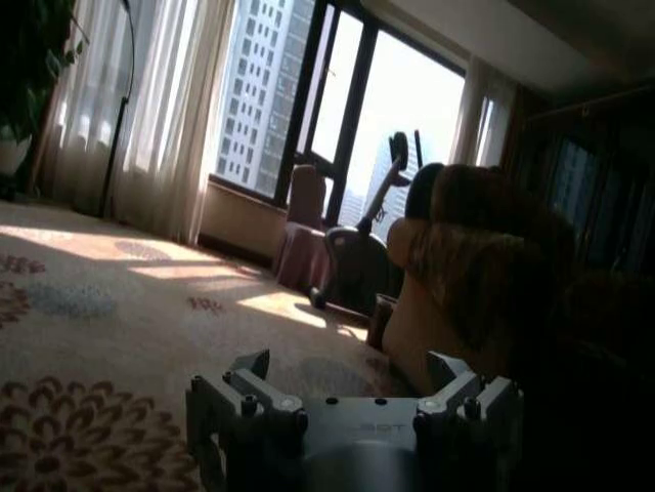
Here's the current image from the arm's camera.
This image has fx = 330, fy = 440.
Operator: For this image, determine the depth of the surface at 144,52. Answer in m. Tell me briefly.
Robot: Depth: 2.93 metres.
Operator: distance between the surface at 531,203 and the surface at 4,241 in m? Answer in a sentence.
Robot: My estimate is 2.70 metres.
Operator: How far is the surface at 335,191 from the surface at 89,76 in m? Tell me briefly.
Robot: roughly 2.37 metres
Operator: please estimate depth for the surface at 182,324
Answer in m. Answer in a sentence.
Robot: The depth is 1.44 metres.
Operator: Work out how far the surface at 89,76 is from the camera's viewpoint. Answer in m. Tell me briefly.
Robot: 2.86 metres or so.
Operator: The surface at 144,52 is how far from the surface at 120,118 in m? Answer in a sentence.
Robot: The distance is about 0.51 metres.
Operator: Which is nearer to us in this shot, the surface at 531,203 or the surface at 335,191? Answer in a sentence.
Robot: It looks like the surface at 531,203 is nearer.
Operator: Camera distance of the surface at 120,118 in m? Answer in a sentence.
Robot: The depth is 2.81 metres.
